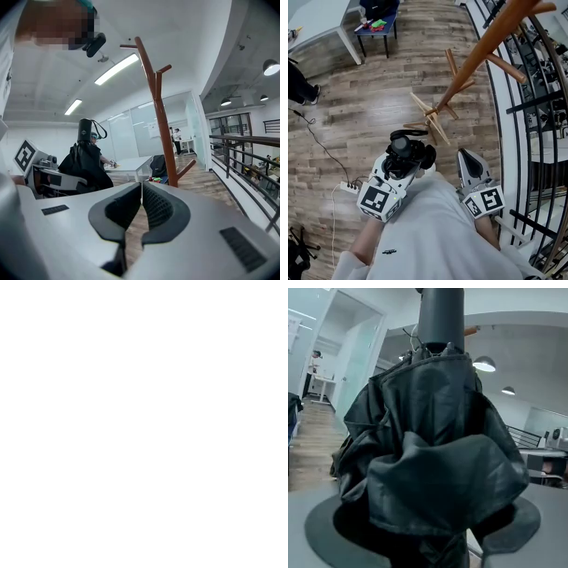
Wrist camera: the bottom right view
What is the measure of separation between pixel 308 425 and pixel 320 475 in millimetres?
1485

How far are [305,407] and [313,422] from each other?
2.979 feet

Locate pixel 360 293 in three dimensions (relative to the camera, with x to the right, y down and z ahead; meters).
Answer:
(-1.107, -2.121, 1.502)

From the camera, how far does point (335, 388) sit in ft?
11.958

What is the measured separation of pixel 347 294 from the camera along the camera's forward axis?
1.399 metres

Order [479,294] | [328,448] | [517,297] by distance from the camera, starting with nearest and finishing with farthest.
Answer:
[517,297]
[479,294]
[328,448]

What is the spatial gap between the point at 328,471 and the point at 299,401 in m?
0.898

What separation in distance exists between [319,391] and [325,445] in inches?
124.72

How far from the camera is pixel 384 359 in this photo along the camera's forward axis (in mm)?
5061

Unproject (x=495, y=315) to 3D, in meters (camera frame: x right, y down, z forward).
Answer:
(0.678, -1.066, 1.023)

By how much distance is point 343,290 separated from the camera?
131.4cm

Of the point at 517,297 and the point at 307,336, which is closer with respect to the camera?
the point at 517,297

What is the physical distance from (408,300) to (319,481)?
3.024 meters

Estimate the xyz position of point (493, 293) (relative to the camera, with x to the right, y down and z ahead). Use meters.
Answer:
(0.682, -1.302, 0.944)

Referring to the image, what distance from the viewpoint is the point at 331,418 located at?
2.958 m

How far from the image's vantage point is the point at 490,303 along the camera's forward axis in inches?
38.80

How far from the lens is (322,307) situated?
49.37 inches

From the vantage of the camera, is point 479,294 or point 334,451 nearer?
point 479,294

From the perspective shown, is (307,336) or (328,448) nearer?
(307,336)

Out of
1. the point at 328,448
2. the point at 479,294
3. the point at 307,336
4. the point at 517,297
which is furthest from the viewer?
the point at 328,448

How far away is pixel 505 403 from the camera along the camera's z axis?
5847 mm

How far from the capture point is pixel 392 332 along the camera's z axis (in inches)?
87.71

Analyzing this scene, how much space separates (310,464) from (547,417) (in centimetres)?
731.0
